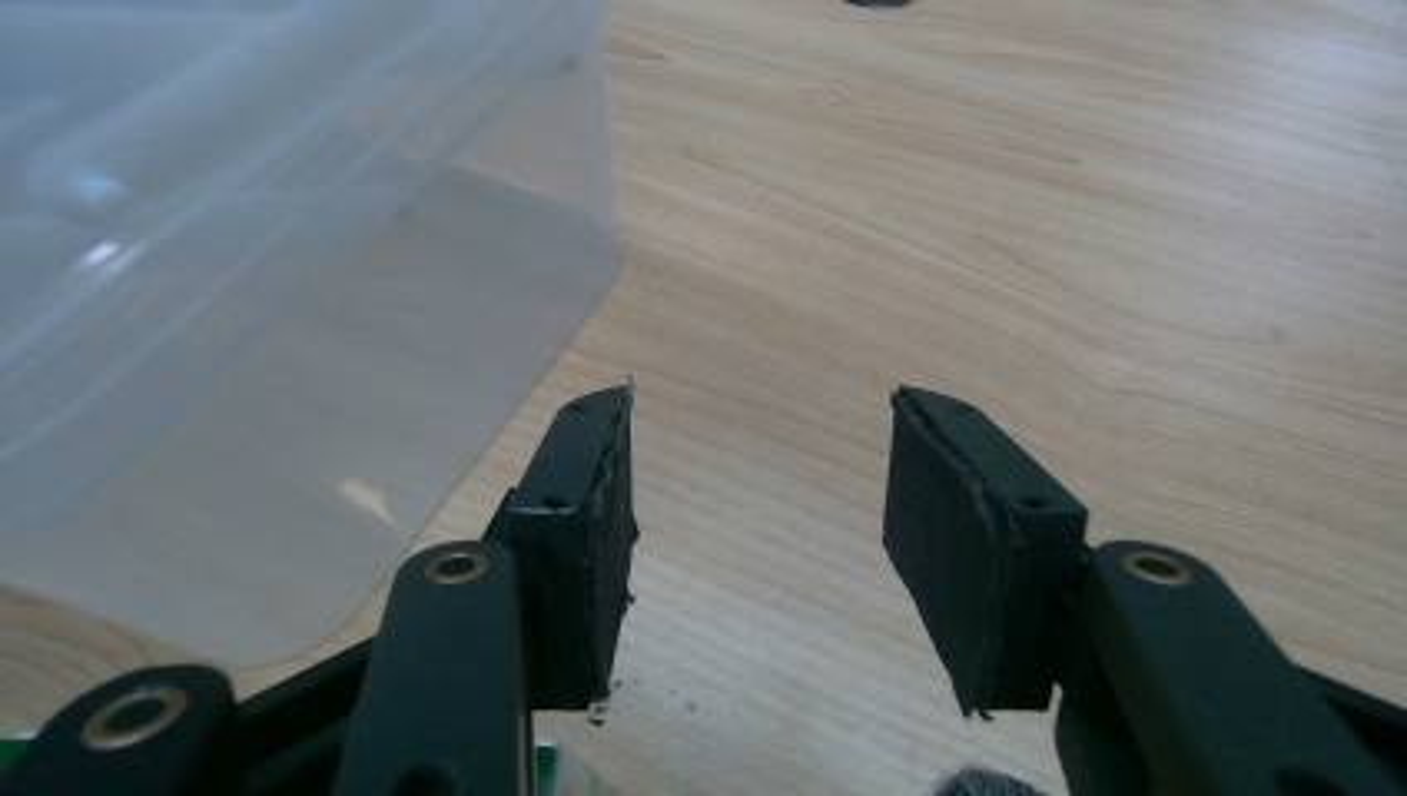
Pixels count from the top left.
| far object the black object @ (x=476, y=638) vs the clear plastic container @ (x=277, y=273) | the clear plastic container |
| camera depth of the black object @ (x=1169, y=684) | 6.6 cm |
